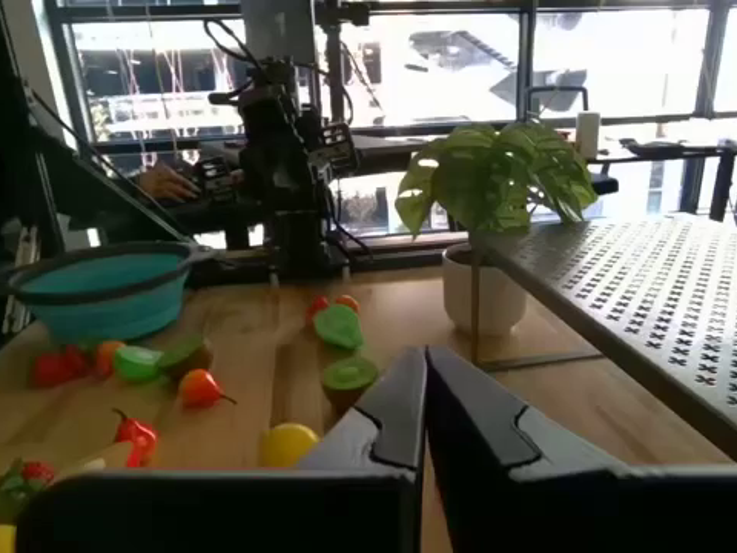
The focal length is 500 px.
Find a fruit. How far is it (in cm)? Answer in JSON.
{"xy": [289, 440], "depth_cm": 33.3}
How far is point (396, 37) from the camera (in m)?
3.669
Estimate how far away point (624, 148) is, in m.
2.609
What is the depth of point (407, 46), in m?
3.687
